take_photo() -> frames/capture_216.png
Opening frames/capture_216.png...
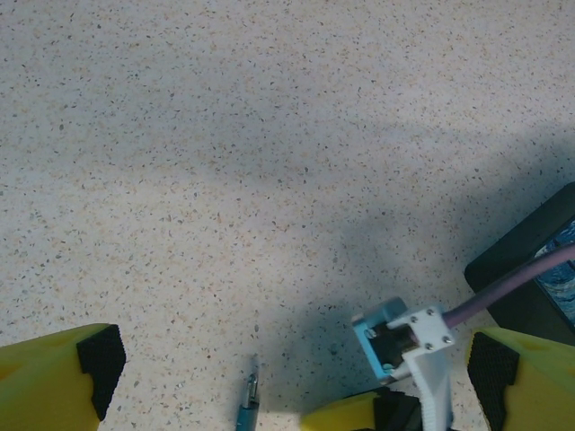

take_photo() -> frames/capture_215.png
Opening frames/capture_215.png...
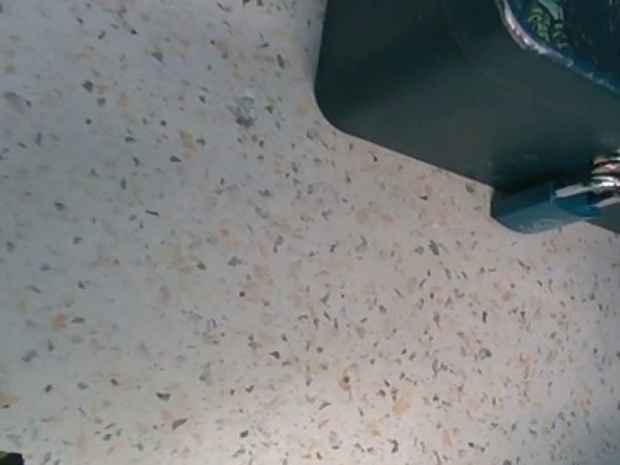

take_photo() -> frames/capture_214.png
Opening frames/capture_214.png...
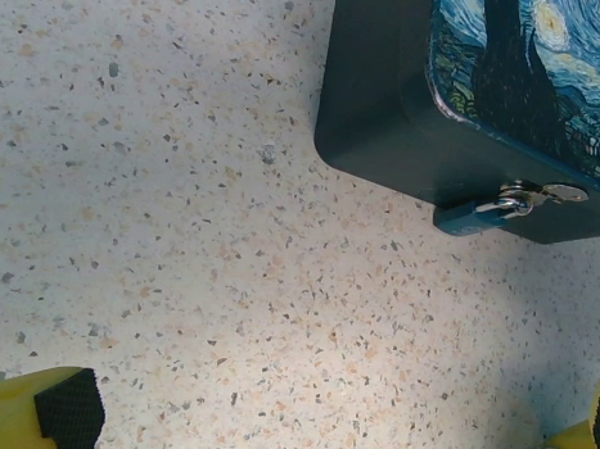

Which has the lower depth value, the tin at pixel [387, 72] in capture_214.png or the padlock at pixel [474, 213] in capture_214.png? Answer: the tin
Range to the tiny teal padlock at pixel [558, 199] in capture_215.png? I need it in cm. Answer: about 20.3 centimeters
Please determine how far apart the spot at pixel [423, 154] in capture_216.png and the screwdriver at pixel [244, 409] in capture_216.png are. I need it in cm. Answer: about 27.0 centimeters
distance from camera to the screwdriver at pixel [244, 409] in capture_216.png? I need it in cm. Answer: about 25.7 centimeters
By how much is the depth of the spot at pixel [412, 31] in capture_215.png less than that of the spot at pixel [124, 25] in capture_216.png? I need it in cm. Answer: 17.0 centimeters
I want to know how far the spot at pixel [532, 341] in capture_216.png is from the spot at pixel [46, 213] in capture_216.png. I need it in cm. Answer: about 31.6 centimeters
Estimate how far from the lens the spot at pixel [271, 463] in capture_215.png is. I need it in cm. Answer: about 17.2 centimeters
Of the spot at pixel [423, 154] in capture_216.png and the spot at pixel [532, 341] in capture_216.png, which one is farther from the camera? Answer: the spot at pixel [423, 154] in capture_216.png
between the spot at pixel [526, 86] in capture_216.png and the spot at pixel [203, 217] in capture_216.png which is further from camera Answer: the spot at pixel [526, 86] in capture_216.png
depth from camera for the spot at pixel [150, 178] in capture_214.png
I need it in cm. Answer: about 18.0 centimeters
